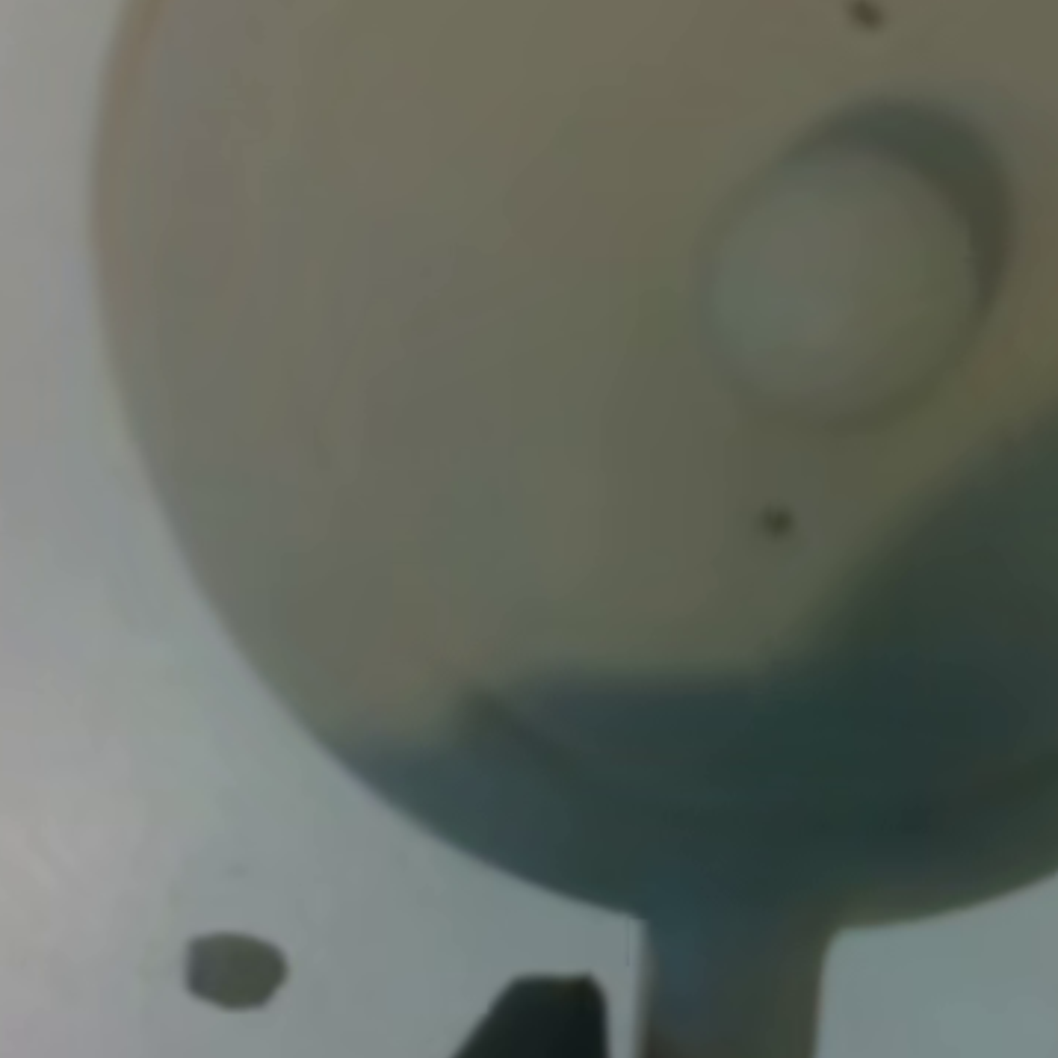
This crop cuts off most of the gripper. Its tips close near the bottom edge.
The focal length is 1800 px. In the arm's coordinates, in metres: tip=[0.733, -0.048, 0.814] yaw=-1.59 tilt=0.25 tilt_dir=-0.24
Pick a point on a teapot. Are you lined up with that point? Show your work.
Teapot: at (772, 382)
Going straight down, the gripper lands at: (761, 840)
Offset right in the image ≈ 0.001 m
Offset up in the image ≈ 0.042 m
Image right, in the arm's axes = (cos(yaw), sin(yaw)) = (cos(-1.59), sin(-1.59)) = (-0.019, -1.000)
Image up, in the arm's axes = (-sin(yaw), cos(yaw)) = (1.000, -0.019)
Move = offset right × image right + offset up × image up = 0.001 × (-0.019, -1.000) + 0.042 × (1.000, -0.019) = (0.042, -0.002) m
Goal = tip + move = (0.733, -0.048) + (0.042, -0.002) = (0.775, -0.050) m
Distance to move = √(0.042² + (-0.002)²) = 0.042 m
Lined up (within 0.02 m)? 0.042 ≥ 0.02, so no
